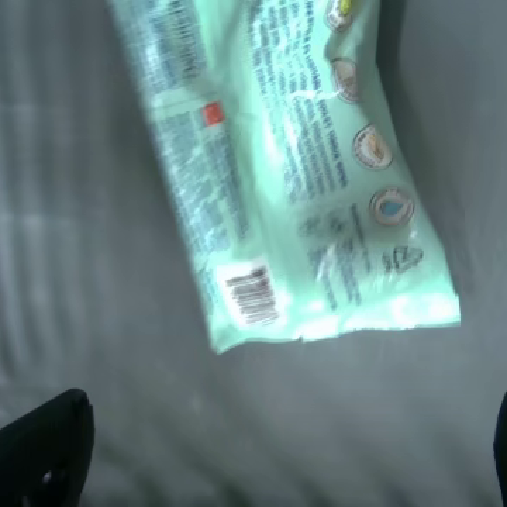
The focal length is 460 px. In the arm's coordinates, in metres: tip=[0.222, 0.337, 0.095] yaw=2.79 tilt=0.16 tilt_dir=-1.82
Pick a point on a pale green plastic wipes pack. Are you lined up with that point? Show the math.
Pale green plastic wipes pack: at (307, 231)
Spot straight below the gripper: (286, 310)
Error right in the image ≈ 0.006 m
Error up in the image ≈ 0.027 m
Image right, in the arm's axes = (cos(yaw), sin(yaw)) = (cos(2.79), sin(2.79)) = (-0.939, 0.344)
Image up, in the arm's axes = (-sin(yaw), cos(yaw)) = (-0.344, -0.939)
Move = error right * image right + error up * image up = 0.006 * (-0.939, 0.344) + 0.027 * (-0.344, -0.939) = (-0.015, -0.023) m
Goal = tip + move = (0.222, 0.337) + (-0.015, -0.023) = (0.207, 0.314) m
Distance to move = sqrt((-0.015)^2 + (-0.023)^2) = 0.027 m
Lined up (within 0.02 m)? 0.027 >= 0.02, so no
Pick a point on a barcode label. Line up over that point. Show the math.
Barcode label: at (245, 279)
Spot straight below the gripper: (286, 310)
Error right in the image ≈ -0.012 m
Error up in the image ≈ 0.010 m
Image right, in the arm's axes = (cos(yaw), sin(yaw)) = (cos(2.79), sin(2.79)) = (-0.939, 0.344)
Image up, in the arm's axes = (-sin(yaw), cos(yaw)) = (-0.344, -0.939)
Move = error right * image right + error up * image up = -0.012 * (-0.939, 0.344) + 0.010 * (-0.344, -0.939) = (0.008, -0.014) m
Goal = tip + move = (0.222, 0.337) + (0.008, -0.014) = (0.230, 0.323) m
Distance to move = sqrt(0.008^2 + (-0.014)^2) = 0.016 m
Already lined up (within 0.02 m)? 0.016 < 0.02, so yes
